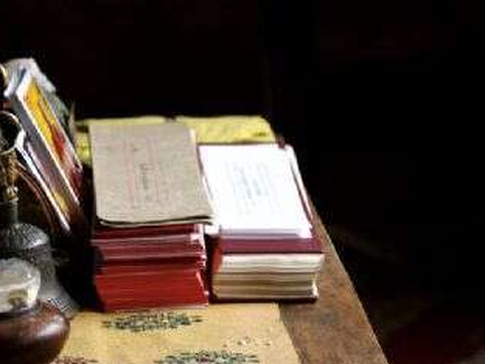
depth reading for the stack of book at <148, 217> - 1.45 metres.
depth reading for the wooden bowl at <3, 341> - 1.28 metres.
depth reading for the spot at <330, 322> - 1.42 metres.
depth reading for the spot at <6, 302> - 1.28 metres.
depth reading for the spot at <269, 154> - 1.64 metres.
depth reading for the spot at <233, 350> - 1.37 metres.
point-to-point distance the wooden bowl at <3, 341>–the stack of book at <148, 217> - 0.22 metres.
